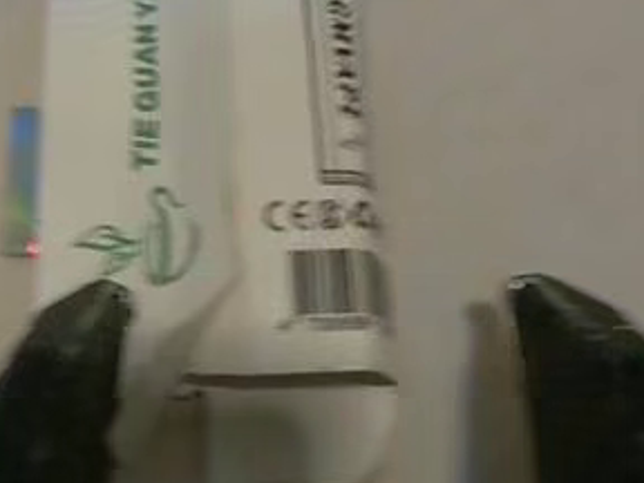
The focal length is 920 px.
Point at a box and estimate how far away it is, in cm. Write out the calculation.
Pixel: (222, 39)
Edges: (43, 96), (362, 73)
Size in the image = sqrt((362 - 43)^2 + (96 - 73)^2) = 320 px
Physical size ≈ 4.3 cm
Depth = focal length * physical size / size in the image = 920 * 4.3 / 320 = 12.4 cm
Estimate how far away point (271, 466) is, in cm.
10.8
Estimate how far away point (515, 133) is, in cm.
12.3
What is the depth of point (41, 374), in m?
0.083
